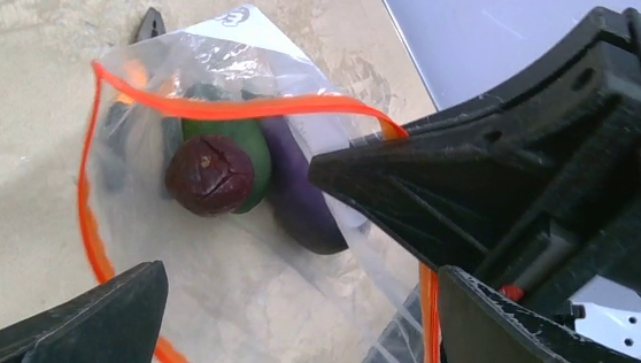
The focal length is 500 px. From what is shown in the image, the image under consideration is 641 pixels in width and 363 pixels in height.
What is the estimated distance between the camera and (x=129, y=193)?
33.5 cm

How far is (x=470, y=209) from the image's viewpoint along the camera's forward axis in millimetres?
180

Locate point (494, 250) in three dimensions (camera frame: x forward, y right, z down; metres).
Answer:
(0.176, 0.062, 0.025)

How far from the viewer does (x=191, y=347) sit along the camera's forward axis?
338 millimetres

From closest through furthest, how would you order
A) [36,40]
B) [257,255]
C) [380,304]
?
[36,40] < [257,255] < [380,304]

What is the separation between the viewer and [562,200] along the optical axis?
15.2 cm

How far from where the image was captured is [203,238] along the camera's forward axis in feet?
1.203

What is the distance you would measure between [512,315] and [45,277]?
27.6cm

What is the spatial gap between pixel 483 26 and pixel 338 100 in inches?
20.30

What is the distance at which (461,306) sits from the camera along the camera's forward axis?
12.1 centimetres

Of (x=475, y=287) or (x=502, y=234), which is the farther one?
(x=502, y=234)

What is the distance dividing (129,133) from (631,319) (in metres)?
0.407

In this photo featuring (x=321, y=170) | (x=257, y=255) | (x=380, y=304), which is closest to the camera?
(x=321, y=170)

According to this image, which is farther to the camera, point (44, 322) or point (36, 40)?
point (36, 40)

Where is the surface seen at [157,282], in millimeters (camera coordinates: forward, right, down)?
(140, -46, 29)

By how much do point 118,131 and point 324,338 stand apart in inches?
9.21

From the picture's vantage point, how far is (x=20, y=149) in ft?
0.973

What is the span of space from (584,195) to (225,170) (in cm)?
21.8

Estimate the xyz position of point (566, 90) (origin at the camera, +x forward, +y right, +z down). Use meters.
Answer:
(0.145, 0.072, -0.027)

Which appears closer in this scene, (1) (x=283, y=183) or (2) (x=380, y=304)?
(1) (x=283, y=183)

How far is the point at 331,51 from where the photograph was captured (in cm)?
51.9

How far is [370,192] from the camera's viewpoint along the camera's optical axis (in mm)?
195

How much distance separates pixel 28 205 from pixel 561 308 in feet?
0.936
